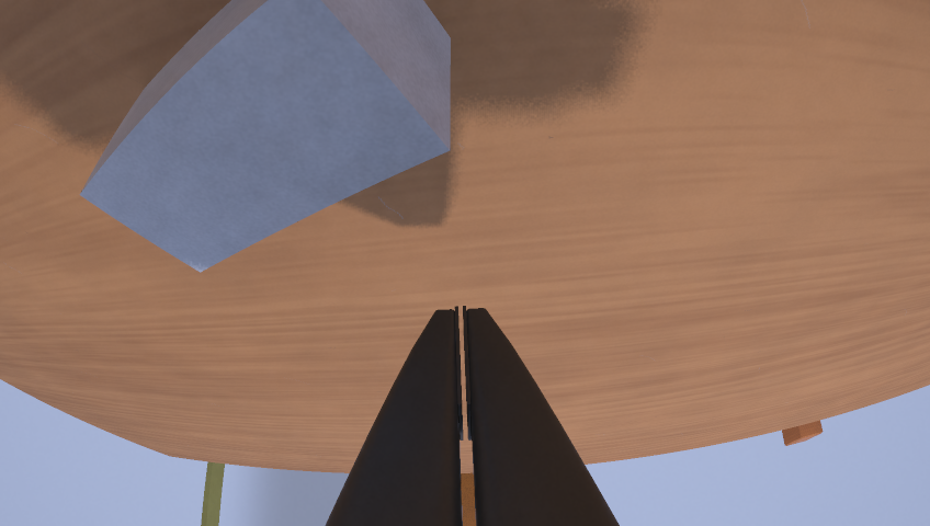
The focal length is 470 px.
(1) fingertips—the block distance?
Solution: 71 millimeters
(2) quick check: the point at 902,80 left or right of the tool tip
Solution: right
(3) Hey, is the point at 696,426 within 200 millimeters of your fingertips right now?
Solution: no
